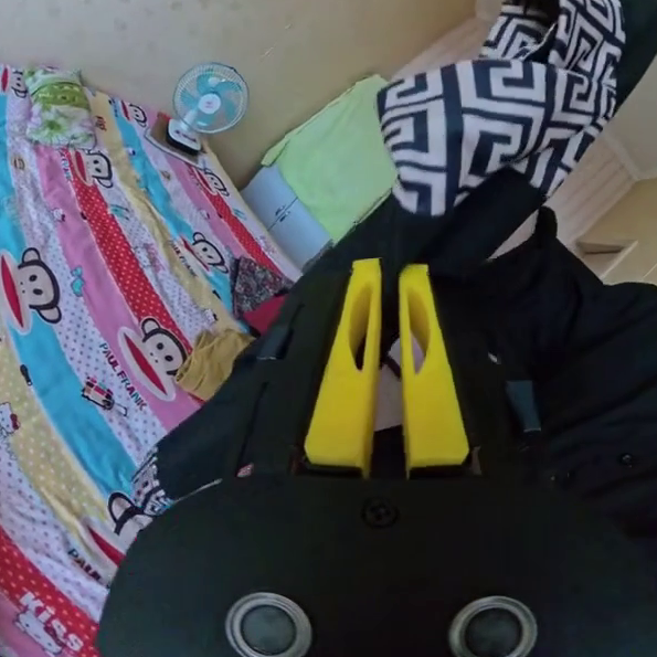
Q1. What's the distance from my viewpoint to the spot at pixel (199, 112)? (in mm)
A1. 1151 mm, roughly.

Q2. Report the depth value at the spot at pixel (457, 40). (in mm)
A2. That's 1587 mm.

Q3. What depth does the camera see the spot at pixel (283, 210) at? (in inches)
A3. Estimated at 81.1 in.

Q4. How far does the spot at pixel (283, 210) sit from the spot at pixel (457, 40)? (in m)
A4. Close to 1.973 m.

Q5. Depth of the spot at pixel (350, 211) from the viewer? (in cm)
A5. The depth is 198.5 cm.

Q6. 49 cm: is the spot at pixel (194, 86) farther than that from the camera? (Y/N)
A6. Y

